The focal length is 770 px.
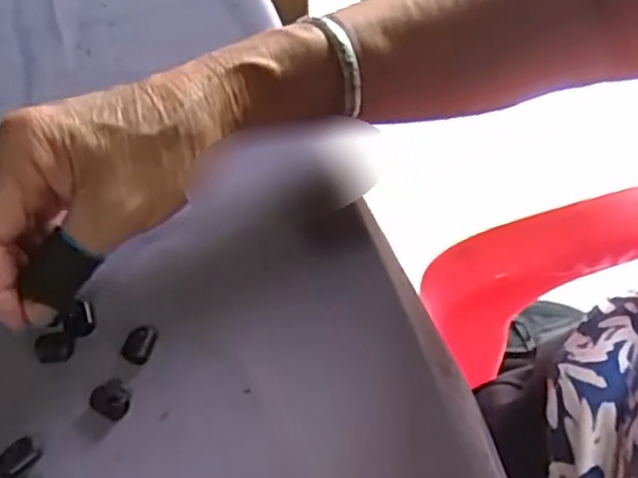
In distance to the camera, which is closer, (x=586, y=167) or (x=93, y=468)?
(x=93, y=468)

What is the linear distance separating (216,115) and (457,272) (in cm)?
15.7

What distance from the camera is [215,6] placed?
1.671 feet

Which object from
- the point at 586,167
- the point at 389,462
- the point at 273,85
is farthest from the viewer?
the point at 586,167

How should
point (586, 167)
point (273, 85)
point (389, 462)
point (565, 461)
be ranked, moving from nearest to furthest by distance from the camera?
point (389, 462) → point (273, 85) → point (565, 461) → point (586, 167)

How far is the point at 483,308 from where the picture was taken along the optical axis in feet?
1.331

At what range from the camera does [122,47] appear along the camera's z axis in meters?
0.481

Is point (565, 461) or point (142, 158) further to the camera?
point (565, 461)

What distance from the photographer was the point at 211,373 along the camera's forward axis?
32.8 cm

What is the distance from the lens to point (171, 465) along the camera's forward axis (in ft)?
0.990

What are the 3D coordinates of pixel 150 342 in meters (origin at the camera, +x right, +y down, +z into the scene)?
(-0.073, 0.045, 0.338)

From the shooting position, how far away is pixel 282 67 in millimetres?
329

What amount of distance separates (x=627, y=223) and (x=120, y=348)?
0.834 feet

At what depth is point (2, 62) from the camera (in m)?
0.478

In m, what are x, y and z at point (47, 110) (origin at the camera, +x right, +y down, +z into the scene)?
(-0.104, -0.049, 0.294)

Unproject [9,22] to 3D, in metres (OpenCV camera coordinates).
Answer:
(-0.201, -0.141, 0.499)

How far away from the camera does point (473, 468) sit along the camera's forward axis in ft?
0.978

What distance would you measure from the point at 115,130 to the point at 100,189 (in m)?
0.023

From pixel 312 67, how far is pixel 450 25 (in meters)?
0.070

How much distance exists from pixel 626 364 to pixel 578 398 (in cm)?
3.4

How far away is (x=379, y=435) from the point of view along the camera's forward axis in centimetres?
30.7
